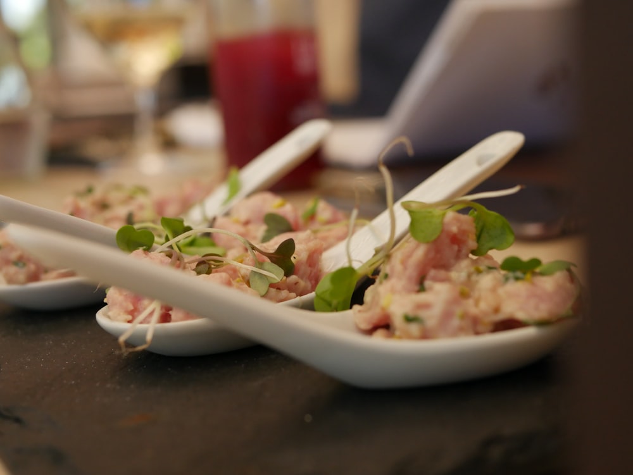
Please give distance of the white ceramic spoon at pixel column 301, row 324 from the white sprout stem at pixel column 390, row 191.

About 5.5cm.

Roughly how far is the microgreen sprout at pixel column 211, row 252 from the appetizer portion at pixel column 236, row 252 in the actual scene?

About 0.9cm.

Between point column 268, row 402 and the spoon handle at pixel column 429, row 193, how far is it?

About 8.1cm.

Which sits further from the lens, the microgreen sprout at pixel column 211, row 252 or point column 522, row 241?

Point column 522, row 241.

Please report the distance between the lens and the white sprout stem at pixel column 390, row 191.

About 30.3cm.

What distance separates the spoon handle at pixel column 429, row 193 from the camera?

About 31.8cm.

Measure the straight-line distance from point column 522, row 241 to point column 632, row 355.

About 19.6cm.

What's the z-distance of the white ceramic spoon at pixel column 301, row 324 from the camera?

About 26.4cm.

